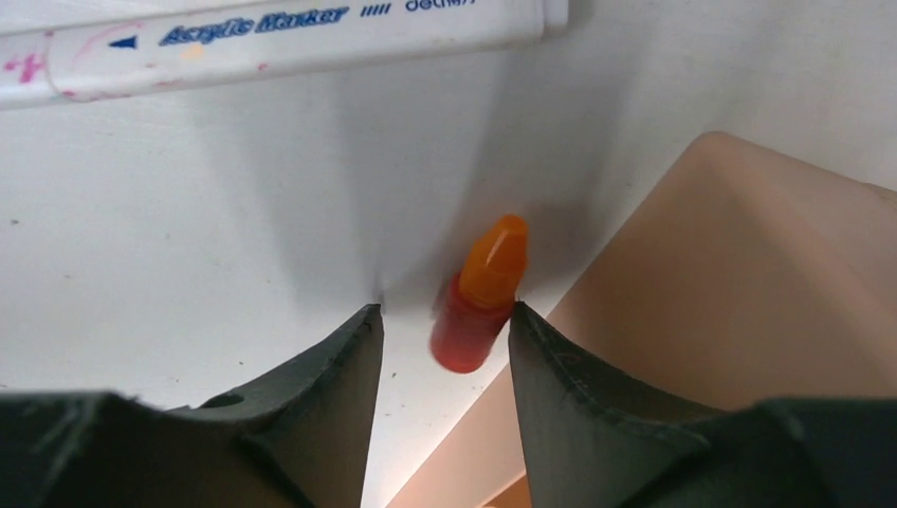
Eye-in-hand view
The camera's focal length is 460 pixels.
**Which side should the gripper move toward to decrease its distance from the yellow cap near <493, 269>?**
Right.

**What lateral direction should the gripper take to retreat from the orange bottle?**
Left.

